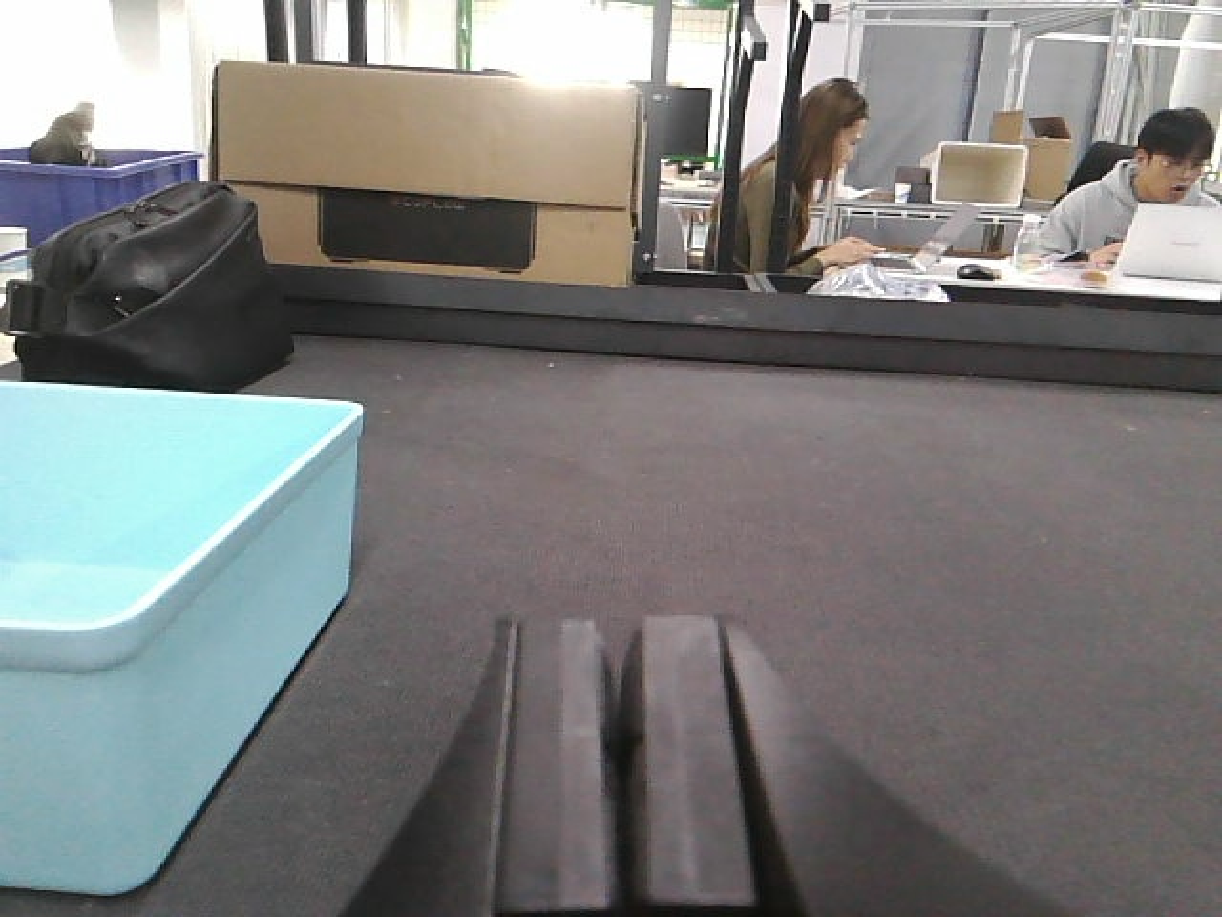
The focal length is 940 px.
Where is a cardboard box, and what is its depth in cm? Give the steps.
Position in the image: (493, 176)
Edge pixels: (217, 157), (638, 185)
Size in the image = sqrt((638 - 217)^2 + (185 - 157)^2) = 422 px
Physical size: about 46.8 cm
Distance = focal length * physical size / size in the image = 940 * 46.8 / 422 = 104.2 cm
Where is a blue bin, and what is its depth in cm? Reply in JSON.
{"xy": [176, 524], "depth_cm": 49.4}
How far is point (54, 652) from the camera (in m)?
0.257
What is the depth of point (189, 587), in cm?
30.0
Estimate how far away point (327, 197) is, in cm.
107.1
